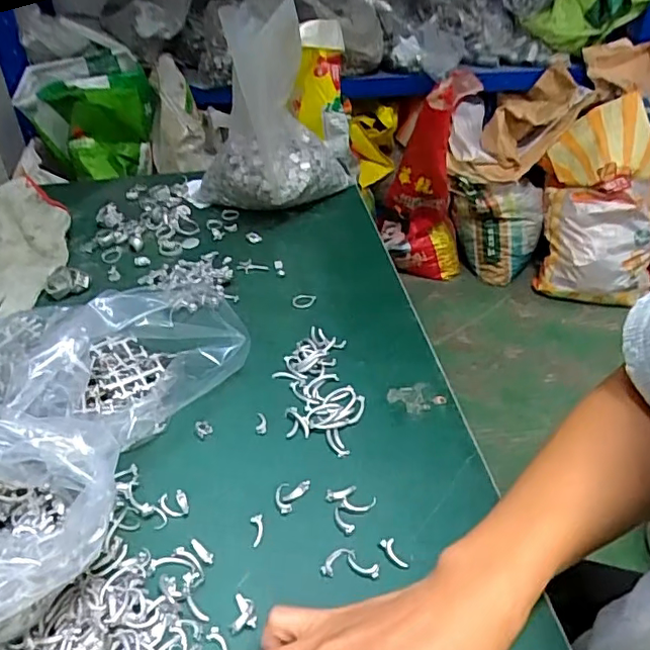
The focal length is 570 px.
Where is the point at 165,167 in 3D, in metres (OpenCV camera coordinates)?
(-0.394, -0.389, 1.396)

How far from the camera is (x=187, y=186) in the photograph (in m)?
0.73

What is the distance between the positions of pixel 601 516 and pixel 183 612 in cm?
24.2

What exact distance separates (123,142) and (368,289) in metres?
1.08

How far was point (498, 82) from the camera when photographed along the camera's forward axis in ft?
5.96

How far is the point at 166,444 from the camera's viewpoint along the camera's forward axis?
42.4 centimetres

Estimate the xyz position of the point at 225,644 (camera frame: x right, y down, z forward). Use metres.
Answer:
(-0.055, 0.177, 0.317)

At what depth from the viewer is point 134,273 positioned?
0.59m

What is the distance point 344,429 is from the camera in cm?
43.2

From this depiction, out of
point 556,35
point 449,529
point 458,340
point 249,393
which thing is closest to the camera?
point 449,529

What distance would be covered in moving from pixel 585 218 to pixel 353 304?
139.1 centimetres

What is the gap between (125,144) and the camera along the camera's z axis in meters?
1.42

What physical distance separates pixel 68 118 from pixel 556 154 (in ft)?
4.44

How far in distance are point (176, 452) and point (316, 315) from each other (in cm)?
18.5

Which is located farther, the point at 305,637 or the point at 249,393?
the point at 249,393

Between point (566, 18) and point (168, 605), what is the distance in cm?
205.6

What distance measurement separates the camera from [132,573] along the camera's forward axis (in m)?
0.35

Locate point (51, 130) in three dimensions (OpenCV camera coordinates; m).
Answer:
(-0.687, -0.487, 1.416)

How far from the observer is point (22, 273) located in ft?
1.86

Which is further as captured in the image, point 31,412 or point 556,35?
point 556,35

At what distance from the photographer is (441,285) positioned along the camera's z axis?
188.0 centimetres

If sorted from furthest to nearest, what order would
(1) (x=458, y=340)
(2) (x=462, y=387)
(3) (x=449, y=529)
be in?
(1) (x=458, y=340) > (2) (x=462, y=387) > (3) (x=449, y=529)

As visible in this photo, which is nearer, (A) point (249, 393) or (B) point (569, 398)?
(A) point (249, 393)
